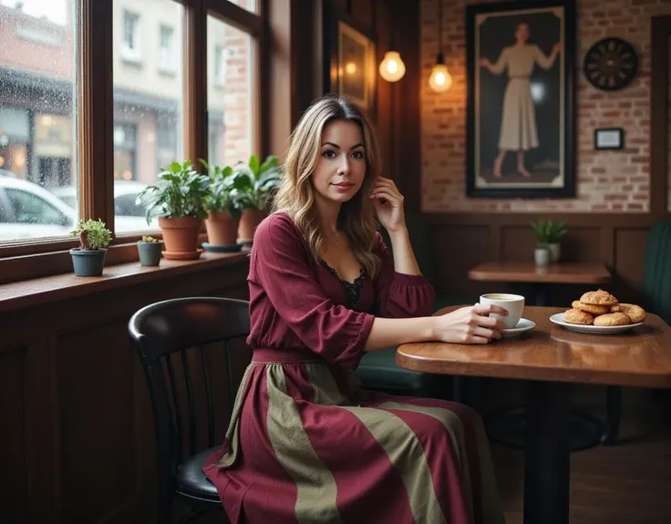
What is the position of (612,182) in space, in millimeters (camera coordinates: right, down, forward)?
(1985, -569, 5352)

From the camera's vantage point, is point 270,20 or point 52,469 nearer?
point 52,469

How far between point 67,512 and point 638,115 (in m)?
4.59

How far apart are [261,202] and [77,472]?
1531 millimetres

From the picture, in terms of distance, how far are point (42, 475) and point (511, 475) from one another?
86.0 inches

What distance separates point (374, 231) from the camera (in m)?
2.27

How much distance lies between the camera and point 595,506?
310 cm

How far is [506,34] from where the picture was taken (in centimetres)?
548

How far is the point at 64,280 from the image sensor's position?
2.20 metres

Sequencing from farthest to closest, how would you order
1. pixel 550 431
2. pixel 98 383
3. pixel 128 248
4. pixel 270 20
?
pixel 270 20 > pixel 128 248 > pixel 98 383 > pixel 550 431

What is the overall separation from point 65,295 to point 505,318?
1.18 metres

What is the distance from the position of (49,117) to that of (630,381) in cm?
191

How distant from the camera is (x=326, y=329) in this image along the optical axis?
73.1 inches

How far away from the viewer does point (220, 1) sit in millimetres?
3492

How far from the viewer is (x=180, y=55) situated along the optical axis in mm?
3303

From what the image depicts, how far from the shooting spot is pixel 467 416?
1.86 m

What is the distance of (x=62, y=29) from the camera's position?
2471 mm

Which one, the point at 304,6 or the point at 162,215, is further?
the point at 304,6

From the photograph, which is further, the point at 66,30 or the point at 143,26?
the point at 143,26

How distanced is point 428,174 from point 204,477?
4209mm

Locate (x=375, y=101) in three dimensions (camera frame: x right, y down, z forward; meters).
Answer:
(0.28, -1.11, 5.18)

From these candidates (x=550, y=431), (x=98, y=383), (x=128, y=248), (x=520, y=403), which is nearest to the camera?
(x=550, y=431)

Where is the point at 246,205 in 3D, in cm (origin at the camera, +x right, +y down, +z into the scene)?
(-39, -25, 328)
